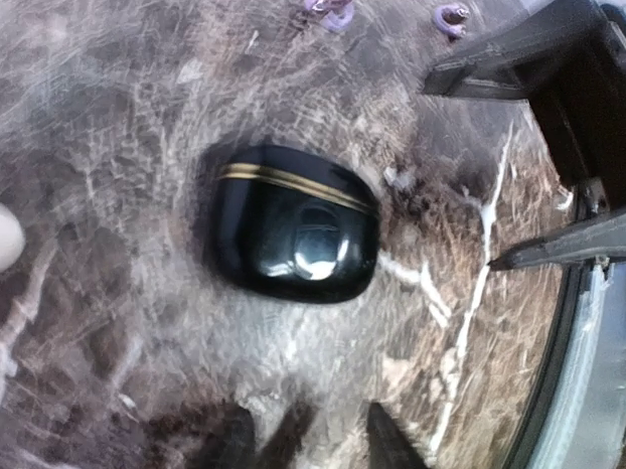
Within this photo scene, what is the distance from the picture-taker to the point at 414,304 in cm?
13.7

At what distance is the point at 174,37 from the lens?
103 mm

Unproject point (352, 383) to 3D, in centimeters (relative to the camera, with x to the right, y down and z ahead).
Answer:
(1.5, 5.4, 11.7)

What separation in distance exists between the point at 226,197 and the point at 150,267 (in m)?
0.030

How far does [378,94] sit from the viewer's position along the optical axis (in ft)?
0.484

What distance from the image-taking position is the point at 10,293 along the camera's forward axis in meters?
0.068

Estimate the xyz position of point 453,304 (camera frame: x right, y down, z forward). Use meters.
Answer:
(0.066, 0.032, 0.150)

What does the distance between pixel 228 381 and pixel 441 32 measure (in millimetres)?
232

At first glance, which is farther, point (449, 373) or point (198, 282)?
point (449, 373)

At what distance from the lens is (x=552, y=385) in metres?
0.203

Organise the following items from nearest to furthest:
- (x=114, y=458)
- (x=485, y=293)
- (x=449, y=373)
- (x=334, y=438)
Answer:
(x=114, y=458) < (x=334, y=438) < (x=449, y=373) < (x=485, y=293)

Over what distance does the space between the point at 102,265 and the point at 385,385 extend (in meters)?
0.108

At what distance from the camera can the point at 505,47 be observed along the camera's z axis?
0.093 metres

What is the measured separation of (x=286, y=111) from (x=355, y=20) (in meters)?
0.076

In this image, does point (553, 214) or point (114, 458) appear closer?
point (114, 458)

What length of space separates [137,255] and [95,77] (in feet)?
0.195

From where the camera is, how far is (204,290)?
9.7 cm

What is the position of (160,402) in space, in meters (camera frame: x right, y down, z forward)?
(-0.043, 0.048, 0.084)

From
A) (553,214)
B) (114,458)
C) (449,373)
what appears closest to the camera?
(114,458)

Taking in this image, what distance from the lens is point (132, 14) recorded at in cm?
9.5

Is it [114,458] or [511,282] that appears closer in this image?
[114,458]

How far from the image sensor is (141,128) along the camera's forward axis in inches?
3.69

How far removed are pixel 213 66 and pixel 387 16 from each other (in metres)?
0.115
